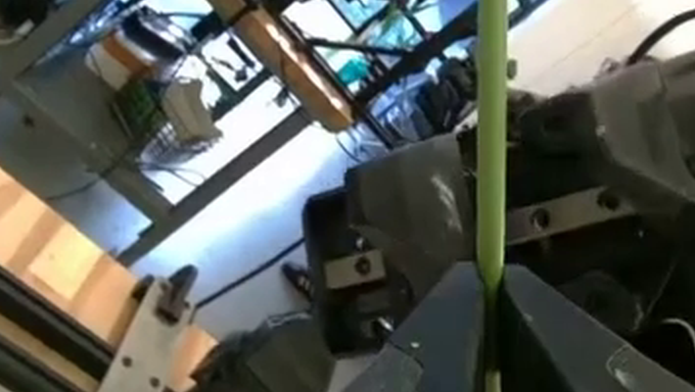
- From this vantage point, how far off is the thin green stem at pixel column 488, row 63, in feet? Reply in plain English.
- I'd say 0.3 feet.
- What's the distance from my viewpoint to the point at column 261, row 210, in feet? Reply in plain English.
- Close to 9.5 feet.
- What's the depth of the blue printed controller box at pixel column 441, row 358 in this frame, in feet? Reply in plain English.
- I can't find the blue printed controller box in this picture.
